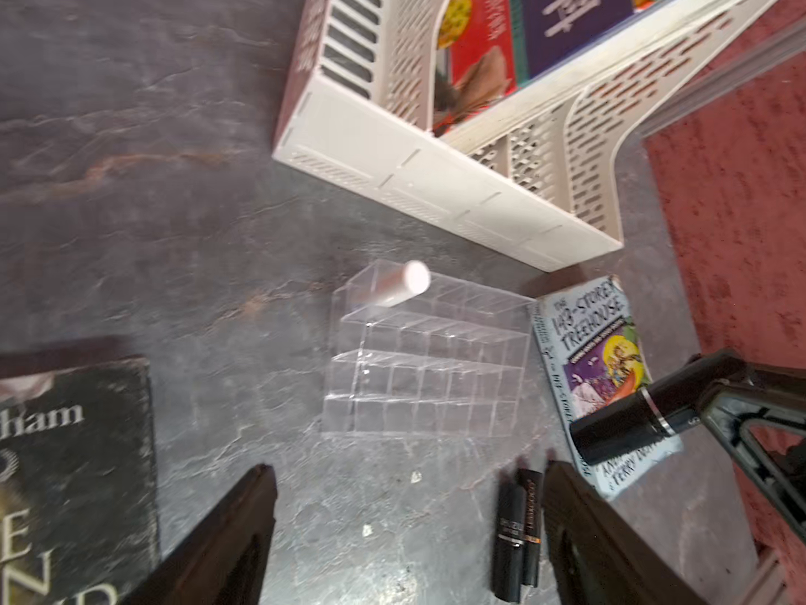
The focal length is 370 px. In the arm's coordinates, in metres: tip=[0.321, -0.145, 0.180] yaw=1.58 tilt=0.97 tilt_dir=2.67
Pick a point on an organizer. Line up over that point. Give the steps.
Organizer: pixel (426, 366)
Spot straight below the gripper: (253, 445)
Gap right in the image: about 0.129 m
Gap up in the image: about 0.052 m
Image right, in the arm's axes = (cos(yaw), sin(yaw)) = (cos(1.58), sin(1.58)) = (-0.009, 1.000)
Image up, in the arm's axes = (-sin(yaw), cos(yaw)) = (-1.000, -0.009)
Move = gap right * image right + gap up * image up = 0.129 * (-0.009, 1.000) + 0.052 * (-1.000, -0.009) = (-0.053, 0.129) m
Target = tip + move = (0.321, -0.145) + (-0.053, 0.129) = (0.268, -0.016) m
Distance to move = sqrt((-0.053)^2 + 0.129^2) = 0.139 m
Already lined up (within 0.02 m)? 0.139 >= 0.02, so no
